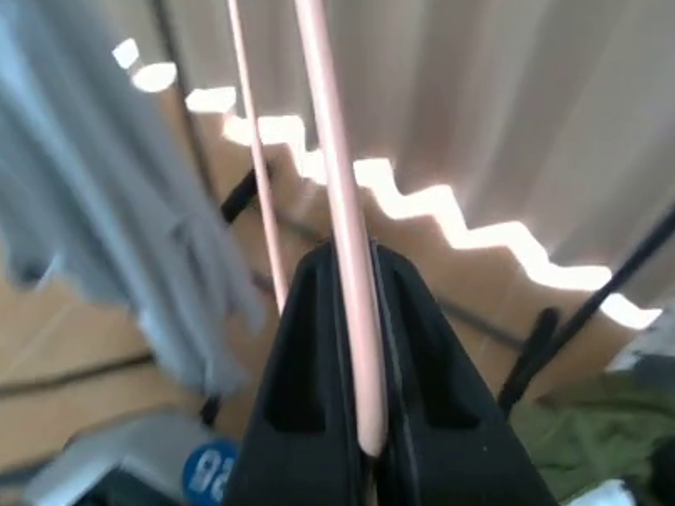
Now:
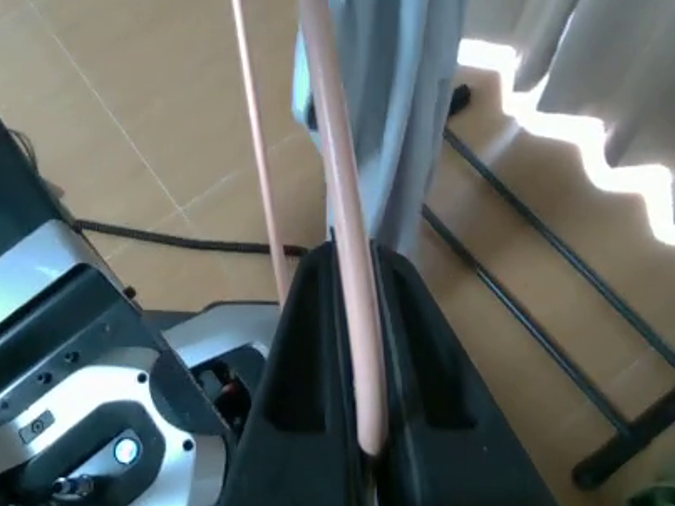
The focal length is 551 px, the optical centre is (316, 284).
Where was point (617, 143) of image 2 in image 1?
[399, 175]
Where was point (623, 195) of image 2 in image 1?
[418, 218]
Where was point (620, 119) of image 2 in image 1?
[394, 155]
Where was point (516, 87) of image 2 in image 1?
[307, 149]
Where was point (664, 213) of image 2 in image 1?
[456, 224]
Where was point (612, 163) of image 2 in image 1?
[402, 192]
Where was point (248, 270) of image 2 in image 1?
[108, 391]
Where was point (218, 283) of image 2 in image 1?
[81, 415]
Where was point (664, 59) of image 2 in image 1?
[403, 102]
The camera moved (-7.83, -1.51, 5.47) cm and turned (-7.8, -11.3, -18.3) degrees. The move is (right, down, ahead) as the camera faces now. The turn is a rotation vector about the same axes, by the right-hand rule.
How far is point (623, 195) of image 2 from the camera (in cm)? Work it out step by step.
Match in image 1: (418, 218)
Lens distortion: small
Without the rotation = (418, 218) rotated by (7.8, 11.3, 18.3) degrees = (568, 192)
Shift in x = 568 - 623 = -55 px
Pixels from centre = 568 - 316 = 252 px
Depth = (focal length × move right - pixels from centre × move ahead) / shift = (551 × (-7.83) - 252 × 5.47) / (-55) = (-4314.33 - 1378.44) / (-55) = -5692.77 / (-55) = 103.5 cm
